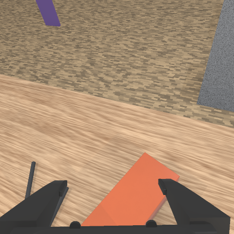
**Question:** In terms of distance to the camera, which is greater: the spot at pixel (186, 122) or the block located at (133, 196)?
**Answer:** Probably the spot at pixel (186, 122).

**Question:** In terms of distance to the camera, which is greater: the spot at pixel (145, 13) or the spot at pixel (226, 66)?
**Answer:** Probably the spot at pixel (145, 13).

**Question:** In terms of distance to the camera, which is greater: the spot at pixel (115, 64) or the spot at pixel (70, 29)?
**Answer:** Probably the spot at pixel (70, 29).

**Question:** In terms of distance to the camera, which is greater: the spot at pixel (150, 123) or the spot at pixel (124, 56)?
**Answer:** Probably the spot at pixel (124, 56).

